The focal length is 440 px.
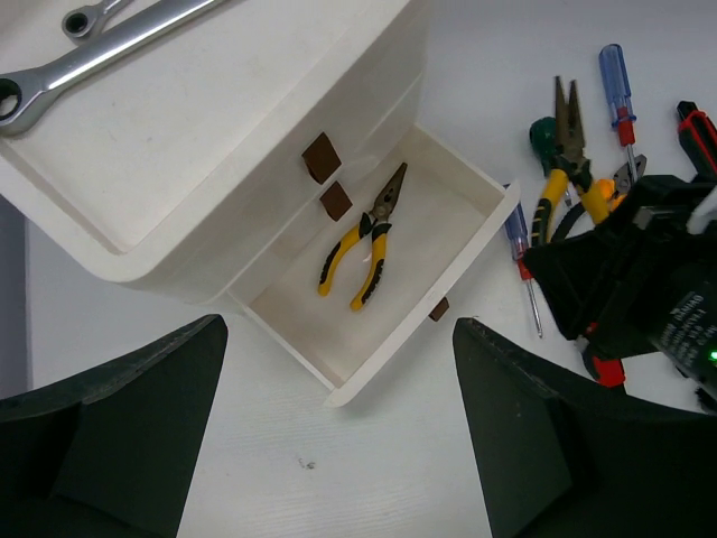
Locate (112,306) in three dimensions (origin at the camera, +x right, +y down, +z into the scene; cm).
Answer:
(-26.4, 3.3, 47.5)

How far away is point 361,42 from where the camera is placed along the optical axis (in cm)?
23.9

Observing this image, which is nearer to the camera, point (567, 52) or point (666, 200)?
point (666, 200)

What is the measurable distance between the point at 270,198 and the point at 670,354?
221 millimetres

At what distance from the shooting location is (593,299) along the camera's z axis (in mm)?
214

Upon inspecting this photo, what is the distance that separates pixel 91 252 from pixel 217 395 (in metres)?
0.268

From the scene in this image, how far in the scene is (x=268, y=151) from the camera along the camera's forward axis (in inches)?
9.11

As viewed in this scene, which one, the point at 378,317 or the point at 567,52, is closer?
the point at 378,317

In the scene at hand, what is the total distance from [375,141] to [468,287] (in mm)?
186

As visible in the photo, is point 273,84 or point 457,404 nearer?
point 273,84

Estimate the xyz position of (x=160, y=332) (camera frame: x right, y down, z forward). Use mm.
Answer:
(-207, 60, 468)

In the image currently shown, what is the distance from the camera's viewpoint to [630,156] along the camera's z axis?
468mm

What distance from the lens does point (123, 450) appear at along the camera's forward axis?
3.40 inches

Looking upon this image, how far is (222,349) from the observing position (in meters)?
0.149

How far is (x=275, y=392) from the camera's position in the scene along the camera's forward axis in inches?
17.74

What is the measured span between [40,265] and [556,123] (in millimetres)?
583

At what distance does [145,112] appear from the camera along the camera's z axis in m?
0.246
